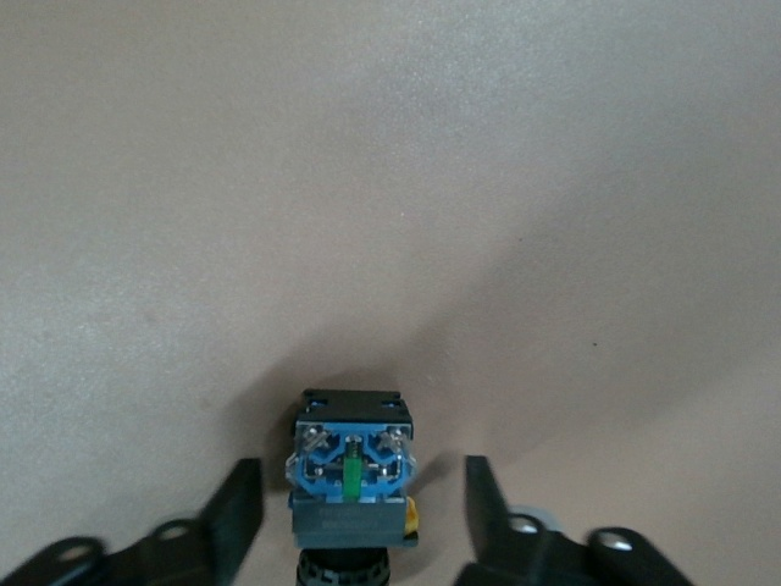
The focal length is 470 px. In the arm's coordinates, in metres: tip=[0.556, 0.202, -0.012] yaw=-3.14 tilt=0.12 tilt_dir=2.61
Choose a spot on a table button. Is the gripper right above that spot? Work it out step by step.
Table button: at (352, 470)
Where the gripper would land: (364, 477)
Error right in the image ≈ -0.004 m
Error up in the image ≈ 0.020 m
Image right, in the arm's axes = (cos(yaw), sin(yaw)) = (cos(-3.14), sin(-3.14)) = (-1.000, -0.002)
Image up, in the arm's axes = (-sin(yaw), cos(yaw)) = (0.002, -1.000)
Move = error right × image right + error up × image up = -0.004 × (-1.000, -0.002) + 0.020 × (0.002, -1.000) = (0.004, -0.020) m
New position = tip + move = (0.556, 0.202) + (0.004, -0.020) = (0.560, 0.182) m
Length of the move = √(0.004² + (-0.020)²) = 0.02040 m
Lined up (within 0.02 m)? 0.02040 ≥ 0.02, so no
